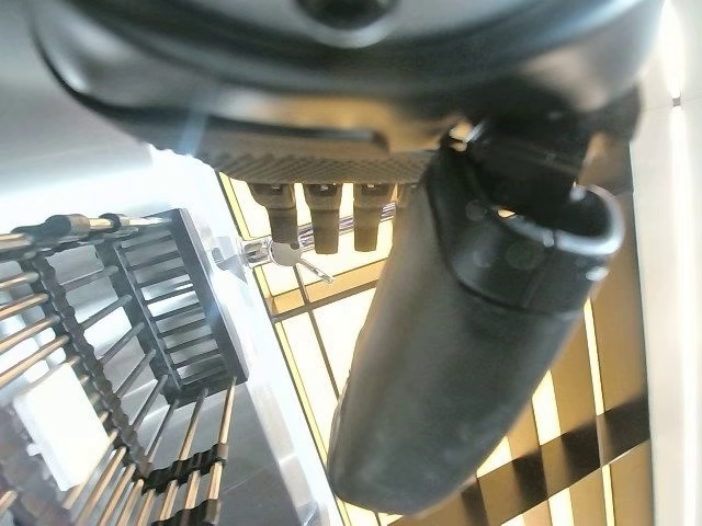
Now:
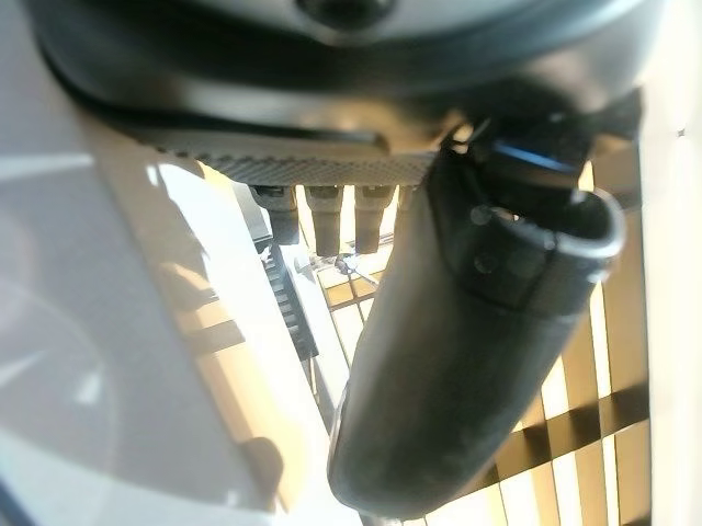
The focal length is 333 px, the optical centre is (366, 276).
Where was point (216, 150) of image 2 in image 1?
on the gripper
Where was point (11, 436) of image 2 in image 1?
out of view
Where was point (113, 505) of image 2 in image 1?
out of view
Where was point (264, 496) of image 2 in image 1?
out of view
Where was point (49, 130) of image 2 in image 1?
out of view
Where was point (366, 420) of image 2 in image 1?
on the gripper
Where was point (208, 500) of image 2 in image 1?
out of view
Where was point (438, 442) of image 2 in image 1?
on the gripper
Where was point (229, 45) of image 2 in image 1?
on the gripper
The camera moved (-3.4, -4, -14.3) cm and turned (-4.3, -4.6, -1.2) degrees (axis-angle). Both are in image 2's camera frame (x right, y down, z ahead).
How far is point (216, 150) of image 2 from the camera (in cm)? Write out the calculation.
Same point in image 1: it moves with the camera, so can't triangulate
Depth ~ 6.3 cm
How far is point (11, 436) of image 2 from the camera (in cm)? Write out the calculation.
Same point in image 1: out of view, so can't triangulate
Depth ~ 4.2 cm
